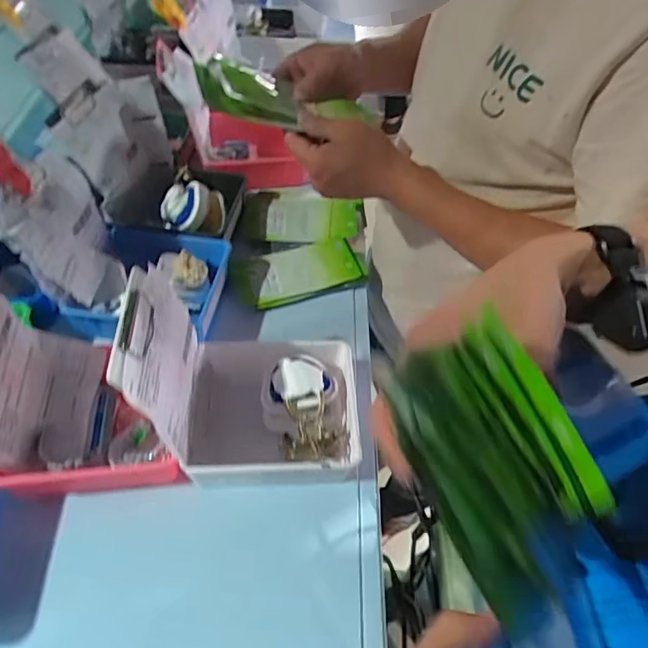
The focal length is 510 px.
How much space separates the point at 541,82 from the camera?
0.41 meters

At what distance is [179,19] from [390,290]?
53.6cm

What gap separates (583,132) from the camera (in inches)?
16.18

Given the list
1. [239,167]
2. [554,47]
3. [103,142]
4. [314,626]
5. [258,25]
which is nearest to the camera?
[554,47]

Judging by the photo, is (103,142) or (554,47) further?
(103,142)

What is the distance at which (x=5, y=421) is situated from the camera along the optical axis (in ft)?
1.55

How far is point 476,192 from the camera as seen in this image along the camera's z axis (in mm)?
532

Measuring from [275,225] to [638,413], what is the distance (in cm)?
56.6

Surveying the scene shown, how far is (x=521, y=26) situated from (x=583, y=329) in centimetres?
26.2

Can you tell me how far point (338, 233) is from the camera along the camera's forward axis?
75.4 centimetres

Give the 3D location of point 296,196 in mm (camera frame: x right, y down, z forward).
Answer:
(-43, -201, 810)

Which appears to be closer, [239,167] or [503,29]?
[503,29]

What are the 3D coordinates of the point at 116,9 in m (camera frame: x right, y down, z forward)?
(-0.391, -0.593, 0.967)

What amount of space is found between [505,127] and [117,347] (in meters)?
0.38

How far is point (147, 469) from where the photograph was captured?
47.8 cm

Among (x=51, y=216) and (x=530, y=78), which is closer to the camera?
(x=530, y=78)

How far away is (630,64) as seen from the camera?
14.04 inches

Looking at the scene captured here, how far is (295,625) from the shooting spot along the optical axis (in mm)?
459

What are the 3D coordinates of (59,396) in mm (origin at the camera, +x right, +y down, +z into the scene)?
(-269, 74, 522)

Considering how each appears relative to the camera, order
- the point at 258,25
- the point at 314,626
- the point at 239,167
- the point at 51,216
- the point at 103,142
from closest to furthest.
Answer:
1. the point at 314,626
2. the point at 51,216
3. the point at 103,142
4. the point at 239,167
5. the point at 258,25

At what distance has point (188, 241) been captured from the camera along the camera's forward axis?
663 millimetres

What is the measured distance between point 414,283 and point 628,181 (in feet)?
1.17

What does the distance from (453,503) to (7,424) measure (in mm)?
444
